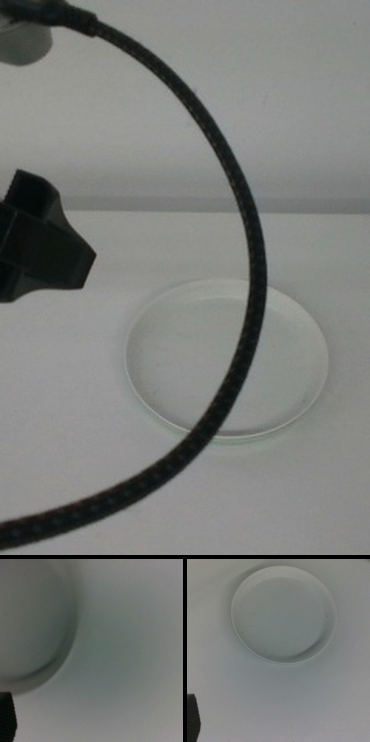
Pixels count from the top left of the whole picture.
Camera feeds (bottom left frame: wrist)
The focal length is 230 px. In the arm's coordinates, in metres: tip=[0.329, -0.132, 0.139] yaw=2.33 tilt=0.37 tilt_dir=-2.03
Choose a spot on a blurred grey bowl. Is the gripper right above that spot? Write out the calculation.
Blurred grey bowl: pixel (0, 625)
Where the gripper would land: (120, 678)
Offset right in the picture ≈ -0.152 m
Offset up in the picture ≈ 0.067 m
Picture right, in the arm's axes = (cos(yaw), sin(yaw)) = (cos(2.33), sin(2.33)) = (-0.688, 0.725)
Picture up, in the arm's axes = (-sin(yaw), cos(yaw)) = (-0.725, -0.688)
Move = offset right * picture right + offset up * picture up = -0.152 * (-0.688, 0.725) + 0.067 * (-0.725, -0.688) = (0.056, -0.156) m
New position = tip + move = (0.329, -0.132) + (0.056, -0.156) = (0.385, -0.288) m
Distance to move = sqrt(0.056^2 + (-0.156)^2) = 0.166 m
Lined up (within 0.02 m)? 0.166 >= 0.02, so no
